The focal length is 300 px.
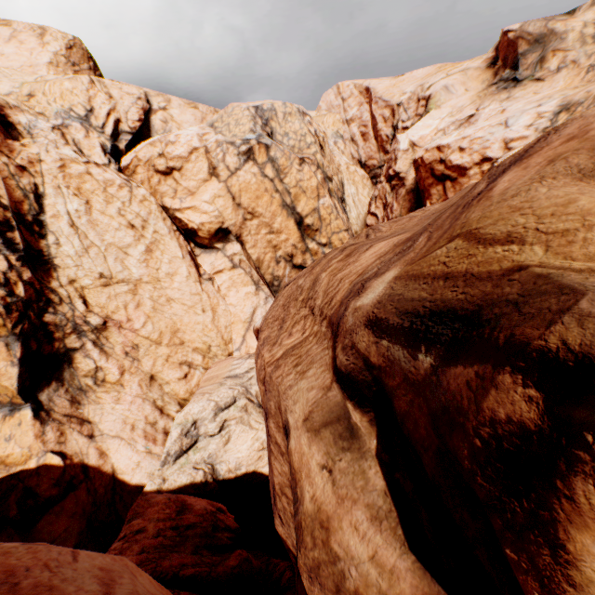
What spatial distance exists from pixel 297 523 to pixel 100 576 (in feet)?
8.35

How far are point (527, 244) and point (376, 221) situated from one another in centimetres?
3440

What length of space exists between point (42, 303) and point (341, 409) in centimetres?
1761

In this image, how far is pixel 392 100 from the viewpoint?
3603cm

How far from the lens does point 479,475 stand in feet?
5.81

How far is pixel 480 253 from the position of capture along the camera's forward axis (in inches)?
114

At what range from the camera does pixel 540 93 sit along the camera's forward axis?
23844 mm

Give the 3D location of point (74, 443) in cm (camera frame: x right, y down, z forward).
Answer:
(-1086, 714, 1452)

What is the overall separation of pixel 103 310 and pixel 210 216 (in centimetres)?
1135

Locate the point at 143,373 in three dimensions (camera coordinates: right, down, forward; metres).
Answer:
(-9.57, 4.71, 18.50)

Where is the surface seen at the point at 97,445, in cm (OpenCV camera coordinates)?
(-1007, 745, 1495)

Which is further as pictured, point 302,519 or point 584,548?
point 302,519

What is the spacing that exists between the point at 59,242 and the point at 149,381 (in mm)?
9895

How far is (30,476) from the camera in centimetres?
1306

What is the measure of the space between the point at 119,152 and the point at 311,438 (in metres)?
28.2

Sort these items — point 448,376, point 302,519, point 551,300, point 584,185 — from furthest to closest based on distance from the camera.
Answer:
point 302,519 > point 584,185 > point 448,376 > point 551,300

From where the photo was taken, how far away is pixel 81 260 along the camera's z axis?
724 inches

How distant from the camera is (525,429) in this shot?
5.08 feet

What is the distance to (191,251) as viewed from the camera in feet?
82.6

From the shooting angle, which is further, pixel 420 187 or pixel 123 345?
pixel 420 187

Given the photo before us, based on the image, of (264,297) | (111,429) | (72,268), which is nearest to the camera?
(111,429)

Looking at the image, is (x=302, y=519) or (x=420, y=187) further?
(x=420, y=187)

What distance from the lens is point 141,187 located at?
23.2m
